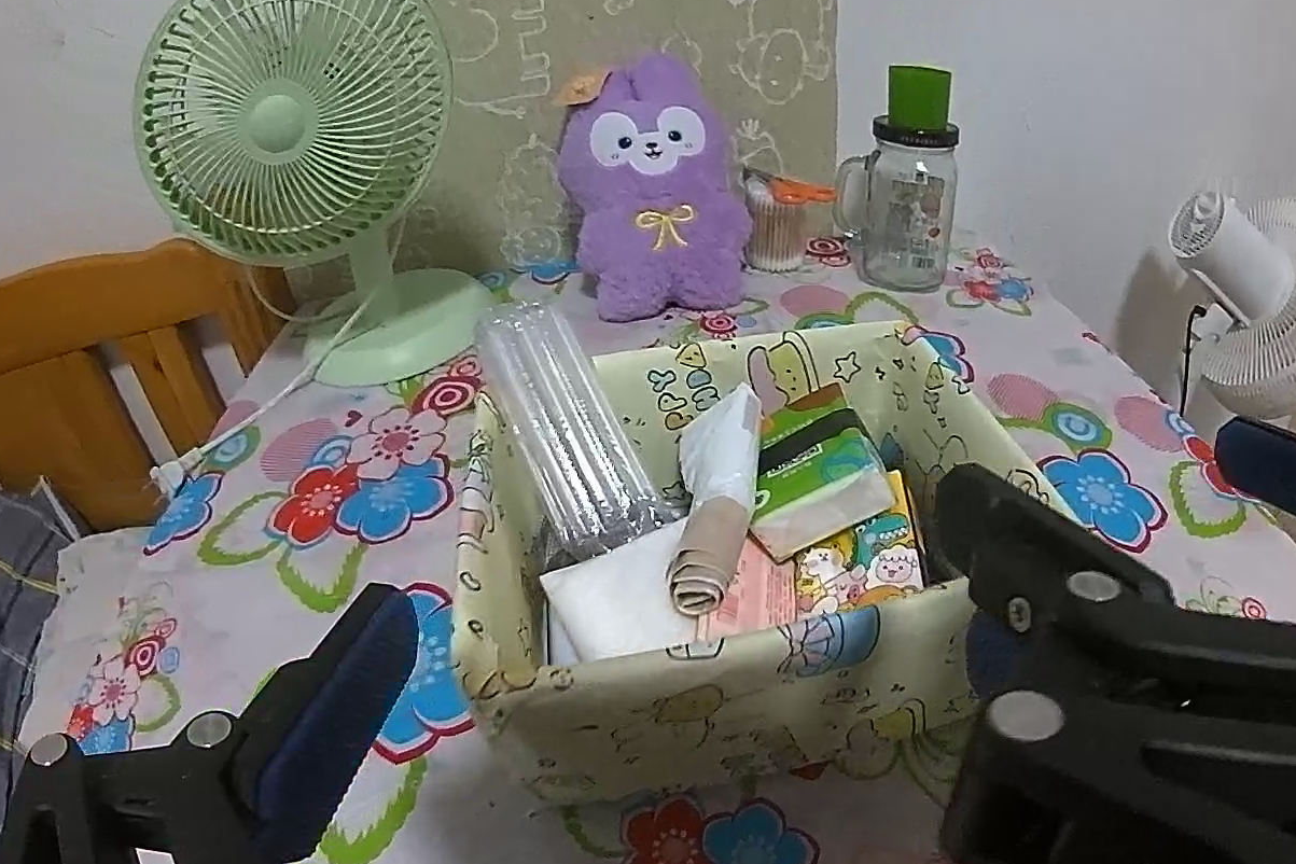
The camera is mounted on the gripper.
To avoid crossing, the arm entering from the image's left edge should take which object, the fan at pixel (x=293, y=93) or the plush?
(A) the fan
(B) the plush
A
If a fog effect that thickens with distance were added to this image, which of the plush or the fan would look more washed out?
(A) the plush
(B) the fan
A
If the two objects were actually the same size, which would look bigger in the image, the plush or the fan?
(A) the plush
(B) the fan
B
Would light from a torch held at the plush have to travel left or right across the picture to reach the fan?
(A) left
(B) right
A
